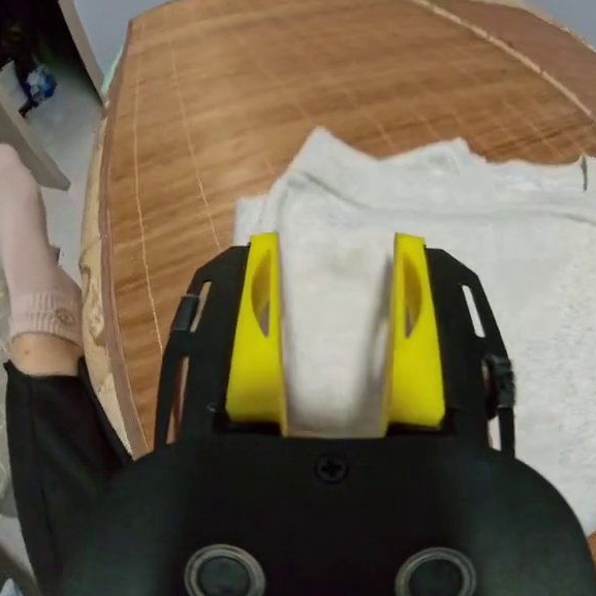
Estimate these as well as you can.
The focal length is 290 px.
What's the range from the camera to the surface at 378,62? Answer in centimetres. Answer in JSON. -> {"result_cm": 33.4}
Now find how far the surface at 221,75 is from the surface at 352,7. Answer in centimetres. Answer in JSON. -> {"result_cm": 42.5}
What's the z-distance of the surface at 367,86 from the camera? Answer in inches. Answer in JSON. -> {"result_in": 12.2}
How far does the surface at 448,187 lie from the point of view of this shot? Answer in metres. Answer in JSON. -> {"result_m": 0.234}
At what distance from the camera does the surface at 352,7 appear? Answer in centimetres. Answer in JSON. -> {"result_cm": 43.9}
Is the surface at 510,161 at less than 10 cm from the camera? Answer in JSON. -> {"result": false}
